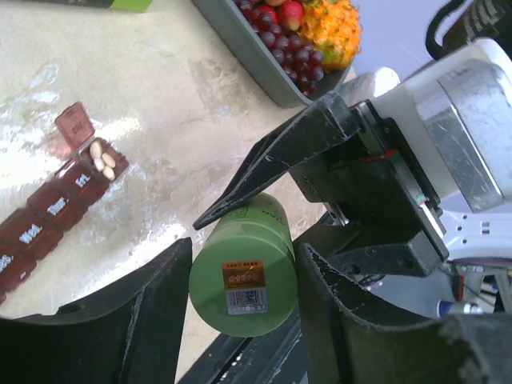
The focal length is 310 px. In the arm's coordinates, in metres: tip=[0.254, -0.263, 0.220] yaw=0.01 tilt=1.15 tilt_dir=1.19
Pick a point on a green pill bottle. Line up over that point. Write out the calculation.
Green pill bottle: at (242, 283)
Where the gripper would land: (243, 245)
Error right in the image ≈ -0.006 m
Error up in the image ≈ -0.016 m
Image right, in the arm's axes = (cos(yaw), sin(yaw)) = (cos(0.01), sin(0.01)) = (1.000, 0.010)
Image up, in the arm's axes = (-sin(yaw), cos(yaw)) = (-0.010, 1.000)
Move = error right × image right + error up × image up = -0.006 × (1.000, 0.010) + (-0.016) × (-0.010, 1.000) = (-0.006, -0.016) m
Goal = tip + move = (0.254, -0.263) + (-0.006, -0.016) = (0.248, -0.279) m
Distance to move = √((-0.006)² + (-0.016)²) = 0.017 m
Lined up already (within 0.02 m)? 0.017 < 0.02, so yes
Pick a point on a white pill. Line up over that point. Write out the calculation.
White pill: at (109, 160)
Where the gripper would land: (243, 245)
Error right in the image ≈ -0.017 m
Error up in the image ≈ 0.079 m
Image right, in the arm's axes = (cos(yaw), sin(yaw)) = (cos(0.01), sin(0.01)) = (1.000, 0.010)
Image up, in the arm's axes = (-sin(yaw), cos(yaw)) = (-0.010, 1.000)
Move = error right × image right + error up × image up = -0.017 × (1.000, 0.010) + 0.079 × (-0.010, 1.000) = (-0.018, 0.079) m
Goal = tip + move = (0.254, -0.263) + (-0.018, 0.079) = (0.236, -0.184) m
Distance to move = √((-0.018)² + 0.079²) = 0.081 m
Lined up already (within 0.02 m)? 0.081 ≥ 0.02, so no
